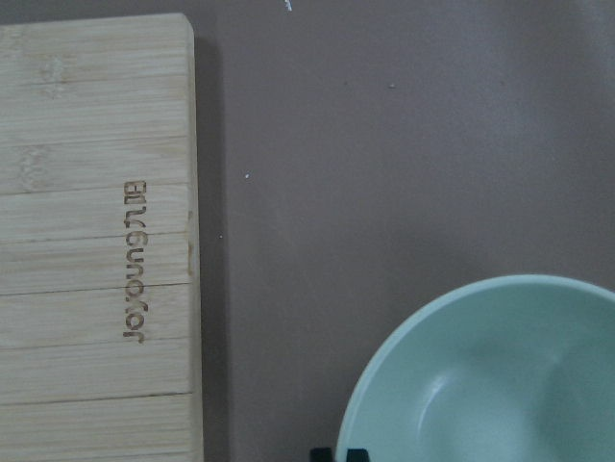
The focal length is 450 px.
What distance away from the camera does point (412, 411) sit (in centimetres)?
19.0

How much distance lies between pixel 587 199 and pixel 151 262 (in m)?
0.20

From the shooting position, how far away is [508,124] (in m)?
0.22

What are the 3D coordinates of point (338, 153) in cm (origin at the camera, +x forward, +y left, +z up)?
(21.8, -1.5, 3.9)

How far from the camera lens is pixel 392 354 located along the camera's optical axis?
7.03 inches

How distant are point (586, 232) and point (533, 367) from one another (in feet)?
0.23

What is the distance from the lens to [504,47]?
0.23m

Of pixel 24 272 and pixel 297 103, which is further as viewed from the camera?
pixel 297 103

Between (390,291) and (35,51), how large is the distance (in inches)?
7.94

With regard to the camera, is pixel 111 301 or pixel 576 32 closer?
pixel 111 301

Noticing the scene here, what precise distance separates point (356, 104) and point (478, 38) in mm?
74

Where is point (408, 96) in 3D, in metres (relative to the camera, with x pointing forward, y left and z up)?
(0.224, -0.051, 0.069)

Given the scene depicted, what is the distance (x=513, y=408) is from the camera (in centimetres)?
19.3

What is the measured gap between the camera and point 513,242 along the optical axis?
0.692ft

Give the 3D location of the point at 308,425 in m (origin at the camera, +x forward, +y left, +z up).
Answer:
(0.195, 0.000, -0.084)

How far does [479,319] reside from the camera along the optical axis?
17.9cm

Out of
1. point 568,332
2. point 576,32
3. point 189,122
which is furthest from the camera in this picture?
point 576,32

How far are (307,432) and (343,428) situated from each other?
0.122ft

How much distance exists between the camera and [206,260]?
0.21m

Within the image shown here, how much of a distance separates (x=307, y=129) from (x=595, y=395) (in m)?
0.17

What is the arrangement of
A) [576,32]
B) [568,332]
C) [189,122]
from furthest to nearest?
[576,32] → [189,122] → [568,332]

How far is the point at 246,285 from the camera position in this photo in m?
0.21
